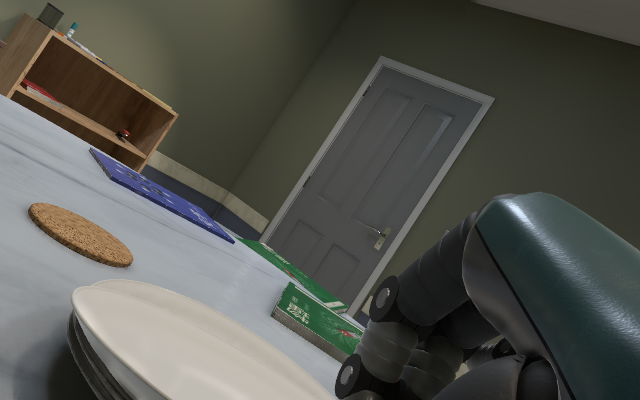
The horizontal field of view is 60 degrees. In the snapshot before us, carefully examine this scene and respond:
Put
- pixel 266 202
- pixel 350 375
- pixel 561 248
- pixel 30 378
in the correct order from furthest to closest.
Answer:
pixel 266 202
pixel 30 378
pixel 350 375
pixel 561 248

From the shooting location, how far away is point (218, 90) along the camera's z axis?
140.79 inches

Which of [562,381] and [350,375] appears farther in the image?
[350,375]

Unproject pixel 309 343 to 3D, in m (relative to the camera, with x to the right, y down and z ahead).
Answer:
(-0.013, 0.173, 0.664)

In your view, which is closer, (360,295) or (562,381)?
(562,381)

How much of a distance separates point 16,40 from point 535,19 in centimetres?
280.4

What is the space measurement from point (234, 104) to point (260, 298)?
3.125m

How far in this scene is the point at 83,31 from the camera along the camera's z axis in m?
2.827

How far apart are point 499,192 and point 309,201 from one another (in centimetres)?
122.6

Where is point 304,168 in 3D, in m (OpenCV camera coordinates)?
(-0.106, -0.215, 3.770)

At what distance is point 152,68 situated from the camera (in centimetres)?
318.5

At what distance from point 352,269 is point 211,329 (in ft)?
9.737

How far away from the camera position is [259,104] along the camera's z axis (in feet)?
12.705

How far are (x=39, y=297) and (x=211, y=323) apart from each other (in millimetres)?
118

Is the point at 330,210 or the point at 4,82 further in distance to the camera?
the point at 330,210

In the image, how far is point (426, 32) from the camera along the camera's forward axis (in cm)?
365.6

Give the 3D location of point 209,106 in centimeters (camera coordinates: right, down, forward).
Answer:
(-71.7, -60.7, 358.3)

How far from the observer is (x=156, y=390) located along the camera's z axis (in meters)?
0.185

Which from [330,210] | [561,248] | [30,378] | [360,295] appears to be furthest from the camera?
[330,210]

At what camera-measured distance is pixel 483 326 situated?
0.162 m

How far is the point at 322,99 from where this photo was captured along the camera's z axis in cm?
390.3

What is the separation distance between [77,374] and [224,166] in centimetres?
367.4

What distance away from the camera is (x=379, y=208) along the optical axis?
338.1cm
